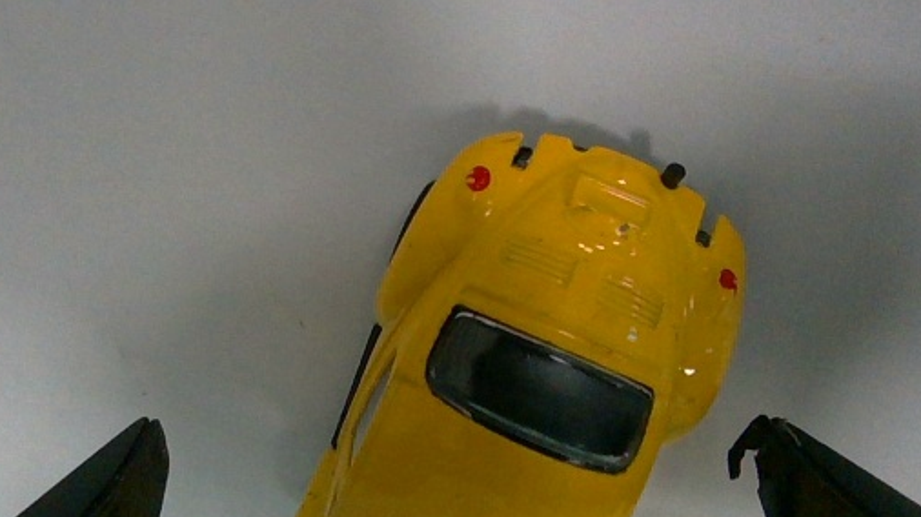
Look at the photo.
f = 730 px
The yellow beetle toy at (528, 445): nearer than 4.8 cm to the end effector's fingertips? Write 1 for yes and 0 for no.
1
